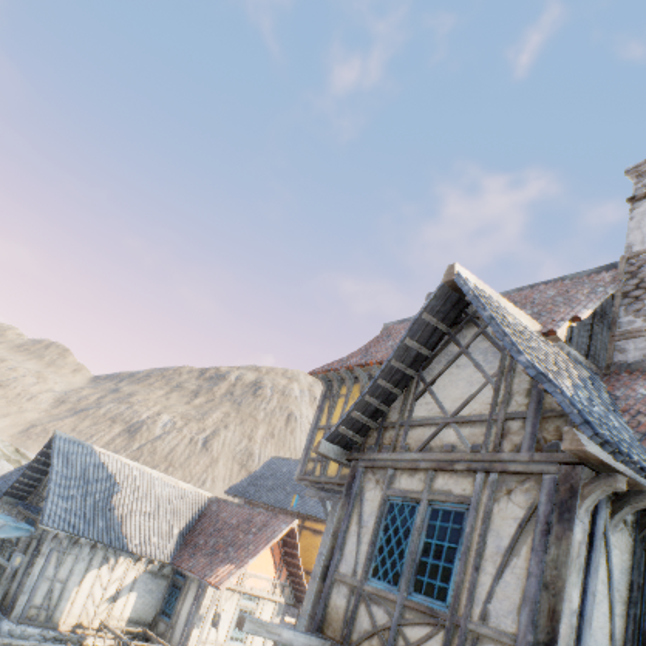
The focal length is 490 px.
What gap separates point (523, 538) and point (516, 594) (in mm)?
606

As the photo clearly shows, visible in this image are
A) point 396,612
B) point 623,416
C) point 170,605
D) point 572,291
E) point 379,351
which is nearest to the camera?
point 396,612

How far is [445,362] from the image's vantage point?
27.2 feet

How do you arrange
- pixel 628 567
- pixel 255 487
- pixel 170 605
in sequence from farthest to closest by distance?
pixel 255 487 → pixel 170 605 → pixel 628 567

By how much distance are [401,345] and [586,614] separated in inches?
177

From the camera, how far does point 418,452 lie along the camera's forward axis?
7686 millimetres

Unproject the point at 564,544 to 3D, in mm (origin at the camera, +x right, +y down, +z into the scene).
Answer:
(2512, 2369, 5274)

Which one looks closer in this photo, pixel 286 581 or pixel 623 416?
pixel 623 416

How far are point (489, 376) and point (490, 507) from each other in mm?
1935

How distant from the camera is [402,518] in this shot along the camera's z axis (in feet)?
23.6

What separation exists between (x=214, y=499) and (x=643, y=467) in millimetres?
19154

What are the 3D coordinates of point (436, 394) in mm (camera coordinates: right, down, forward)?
(1768, 1213, 8071)

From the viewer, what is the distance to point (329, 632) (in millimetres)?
7102

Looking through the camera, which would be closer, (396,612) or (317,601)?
(396,612)

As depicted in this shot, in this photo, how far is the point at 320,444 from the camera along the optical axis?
8796mm

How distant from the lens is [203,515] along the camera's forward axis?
20100 mm

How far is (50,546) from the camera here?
47.4 feet

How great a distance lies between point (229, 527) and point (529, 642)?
15692 mm

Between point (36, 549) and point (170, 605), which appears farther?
point (170, 605)

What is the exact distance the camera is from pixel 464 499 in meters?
6.50

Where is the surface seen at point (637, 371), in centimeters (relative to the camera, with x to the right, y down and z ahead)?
(530, 93, 910)

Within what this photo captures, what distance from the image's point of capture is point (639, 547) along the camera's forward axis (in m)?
5.76

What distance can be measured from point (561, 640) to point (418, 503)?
2547mm
